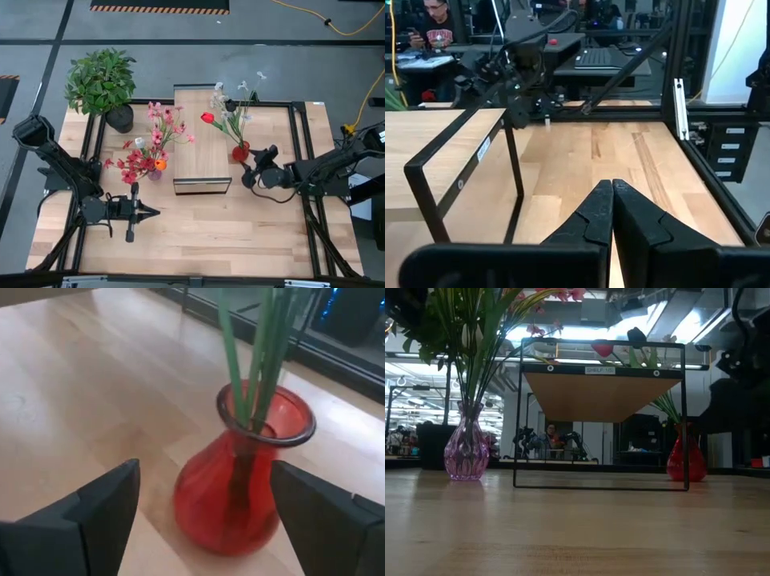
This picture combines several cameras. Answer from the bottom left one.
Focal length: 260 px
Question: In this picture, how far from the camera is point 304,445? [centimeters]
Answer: Close to 24.8 centimeters.

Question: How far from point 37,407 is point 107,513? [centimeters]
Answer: roughly 21.7 centimeters

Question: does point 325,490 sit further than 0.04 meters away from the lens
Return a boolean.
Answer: True

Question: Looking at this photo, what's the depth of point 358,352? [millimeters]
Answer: Point 358,352 sits about 2594 millimeters away.

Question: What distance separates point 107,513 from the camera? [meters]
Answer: Somewhere near 0.071 meters.

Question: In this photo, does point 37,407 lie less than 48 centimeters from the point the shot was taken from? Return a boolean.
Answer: True

